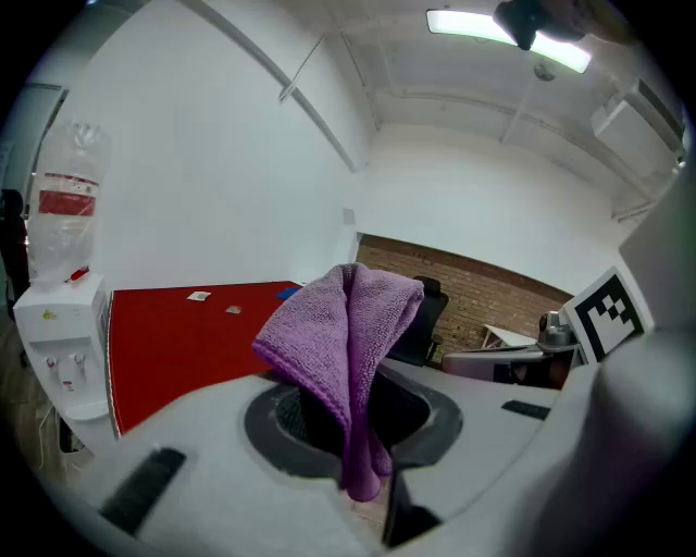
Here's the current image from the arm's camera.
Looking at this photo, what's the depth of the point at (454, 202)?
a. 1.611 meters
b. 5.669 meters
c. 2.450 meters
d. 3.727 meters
a

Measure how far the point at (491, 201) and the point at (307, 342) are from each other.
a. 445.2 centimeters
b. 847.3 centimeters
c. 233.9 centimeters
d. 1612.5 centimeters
c

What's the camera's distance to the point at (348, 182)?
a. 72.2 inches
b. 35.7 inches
a

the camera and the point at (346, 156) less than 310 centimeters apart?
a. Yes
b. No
a

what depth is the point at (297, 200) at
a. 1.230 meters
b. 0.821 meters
a

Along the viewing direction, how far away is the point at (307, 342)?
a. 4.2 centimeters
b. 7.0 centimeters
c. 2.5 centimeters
b

